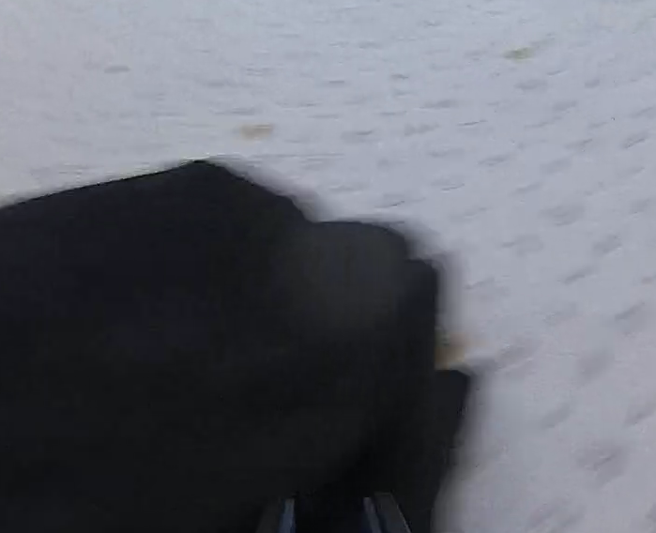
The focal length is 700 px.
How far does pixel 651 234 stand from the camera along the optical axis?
361 mm

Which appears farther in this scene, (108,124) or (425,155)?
(108,124)

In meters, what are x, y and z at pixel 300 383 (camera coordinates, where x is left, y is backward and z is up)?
(0.008, -0.203, -0.034)

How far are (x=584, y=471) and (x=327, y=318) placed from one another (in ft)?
0.422

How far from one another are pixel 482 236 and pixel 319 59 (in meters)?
0.257

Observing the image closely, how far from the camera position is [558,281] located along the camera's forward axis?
13.38 inches

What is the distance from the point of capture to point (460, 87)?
498 mm

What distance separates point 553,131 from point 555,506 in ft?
0.900

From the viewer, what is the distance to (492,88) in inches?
19.50

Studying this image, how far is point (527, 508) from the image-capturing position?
0.823ft

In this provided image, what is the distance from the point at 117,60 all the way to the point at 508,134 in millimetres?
373

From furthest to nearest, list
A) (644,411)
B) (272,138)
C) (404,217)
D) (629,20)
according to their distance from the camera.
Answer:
(629,20) > (272,138) > (404,217) > (644,411)

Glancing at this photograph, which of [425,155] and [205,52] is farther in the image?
[205,52]

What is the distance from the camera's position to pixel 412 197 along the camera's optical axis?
1.321ft

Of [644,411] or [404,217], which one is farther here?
[404,217]

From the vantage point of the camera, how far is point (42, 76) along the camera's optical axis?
615 mm

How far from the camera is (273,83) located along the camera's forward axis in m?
0.531

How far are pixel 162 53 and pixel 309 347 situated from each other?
479mm

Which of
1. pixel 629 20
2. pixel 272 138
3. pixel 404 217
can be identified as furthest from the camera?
pixel 629 20

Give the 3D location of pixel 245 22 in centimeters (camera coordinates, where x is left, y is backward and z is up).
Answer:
(7.8, -64.0, 23.6)

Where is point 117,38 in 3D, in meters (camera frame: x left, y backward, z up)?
(0.211, -0.660, 0.236)

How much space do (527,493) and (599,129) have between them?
0.284 metres

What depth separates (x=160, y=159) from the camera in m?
0.463
